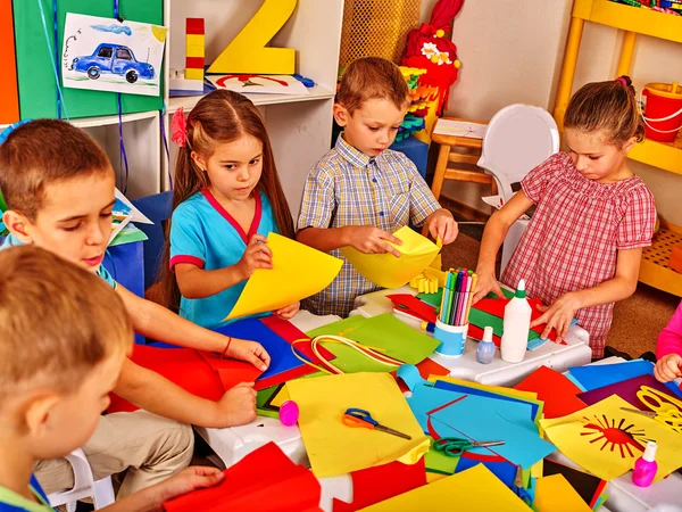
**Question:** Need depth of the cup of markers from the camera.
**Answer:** About 2.28 m.

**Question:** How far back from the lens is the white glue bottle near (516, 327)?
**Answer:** About 2.26 m.

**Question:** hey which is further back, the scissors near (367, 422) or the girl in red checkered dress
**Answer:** The girl in red checkered dress.

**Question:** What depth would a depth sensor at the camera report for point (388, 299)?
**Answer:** About 2.50 m.

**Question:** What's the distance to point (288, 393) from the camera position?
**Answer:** About 2.11 m.

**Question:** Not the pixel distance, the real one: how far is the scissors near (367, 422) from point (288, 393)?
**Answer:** About 0.17 m.

